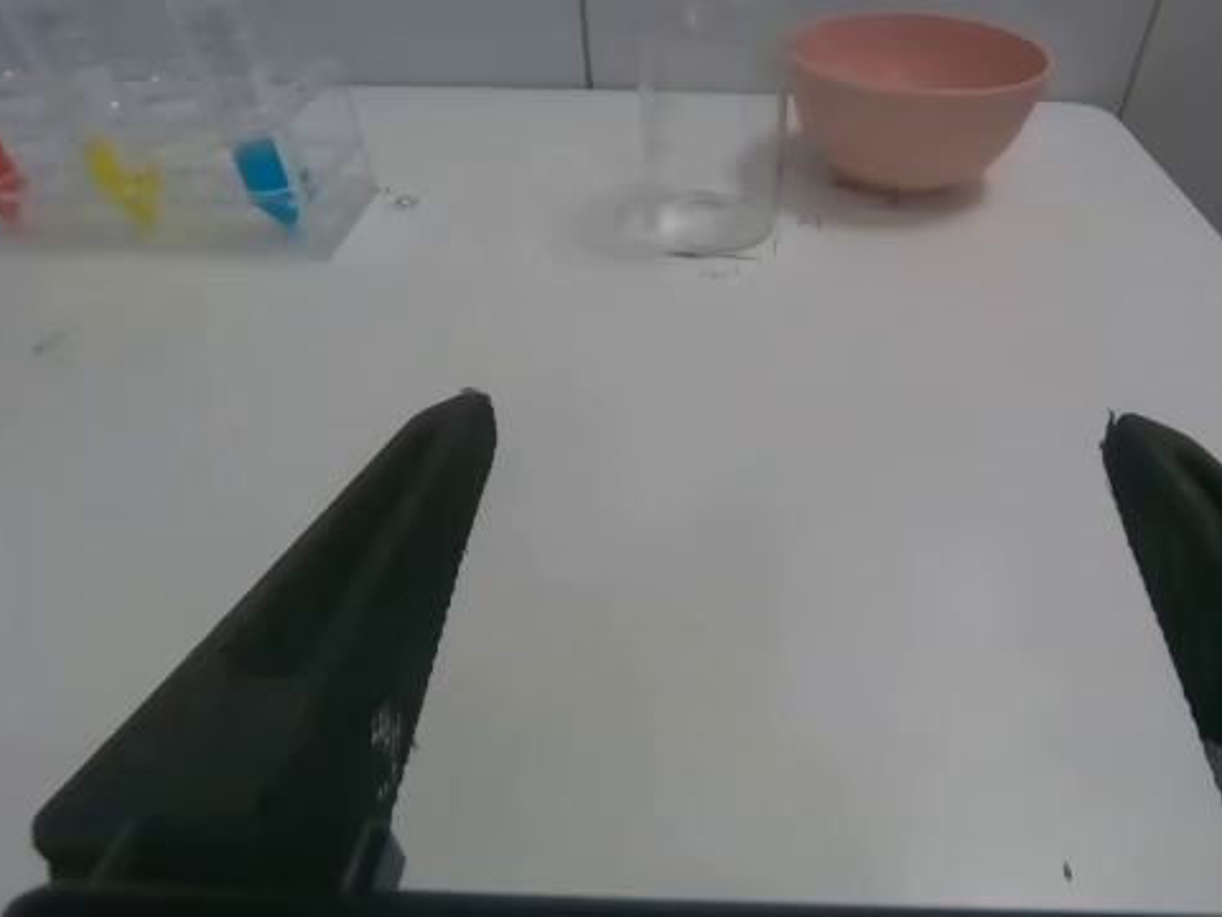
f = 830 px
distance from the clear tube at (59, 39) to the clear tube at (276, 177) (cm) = 10.0
